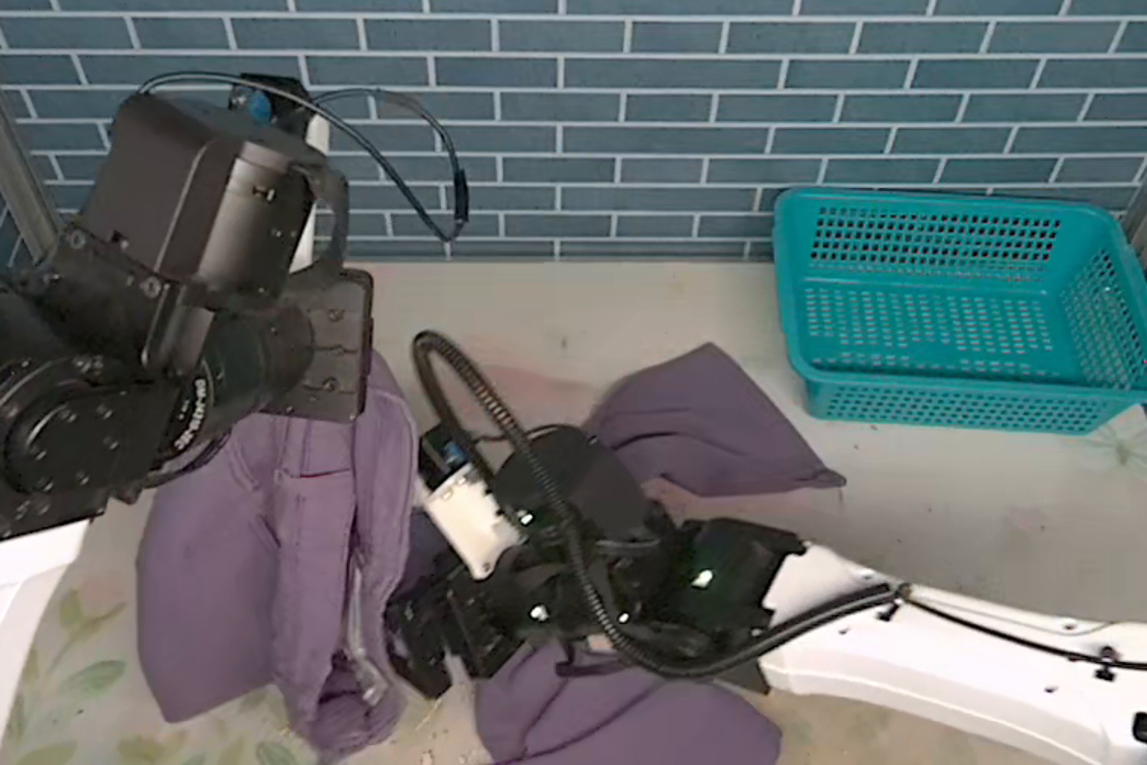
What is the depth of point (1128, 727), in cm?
45.7
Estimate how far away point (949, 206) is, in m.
1.169
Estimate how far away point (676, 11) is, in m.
1.026
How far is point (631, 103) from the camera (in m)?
1.114
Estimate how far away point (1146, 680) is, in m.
0.469
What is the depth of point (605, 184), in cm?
118.9
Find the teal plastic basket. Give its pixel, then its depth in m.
(899, 311), 1.189 m
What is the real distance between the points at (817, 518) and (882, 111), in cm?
41.6
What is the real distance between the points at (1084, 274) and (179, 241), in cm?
104.5
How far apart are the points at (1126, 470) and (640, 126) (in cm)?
57.8
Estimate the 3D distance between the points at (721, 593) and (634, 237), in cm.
71.3
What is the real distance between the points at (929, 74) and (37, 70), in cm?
86.2
